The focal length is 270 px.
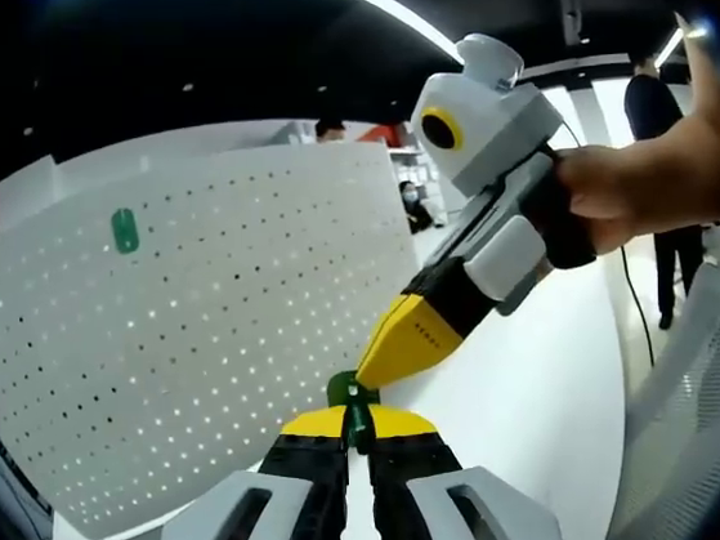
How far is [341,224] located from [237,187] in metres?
0.16

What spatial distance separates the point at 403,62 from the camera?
2.69 meters

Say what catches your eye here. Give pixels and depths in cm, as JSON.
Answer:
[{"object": "green hook", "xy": [347, 389], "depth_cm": 11.7}]

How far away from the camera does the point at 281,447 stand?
6.8cm

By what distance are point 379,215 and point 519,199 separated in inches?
13.84

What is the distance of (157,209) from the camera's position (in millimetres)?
214

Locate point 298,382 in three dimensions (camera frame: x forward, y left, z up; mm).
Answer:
(318, 77, -141)

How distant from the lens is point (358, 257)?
0.40 m

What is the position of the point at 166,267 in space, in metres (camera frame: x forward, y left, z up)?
(0.221, 0.190, 0.004)

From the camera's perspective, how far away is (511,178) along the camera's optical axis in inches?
4.41

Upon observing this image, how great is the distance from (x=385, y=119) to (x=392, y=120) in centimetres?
20.0

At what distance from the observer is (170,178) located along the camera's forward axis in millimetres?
222

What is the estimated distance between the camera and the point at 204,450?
0.22 m

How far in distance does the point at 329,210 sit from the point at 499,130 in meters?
0.28

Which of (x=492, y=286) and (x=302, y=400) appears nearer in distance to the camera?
(x=492, y=286)

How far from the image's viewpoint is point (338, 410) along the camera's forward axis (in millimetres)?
101

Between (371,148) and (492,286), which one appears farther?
(371,148)

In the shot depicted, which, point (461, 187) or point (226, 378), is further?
point (226, 378)
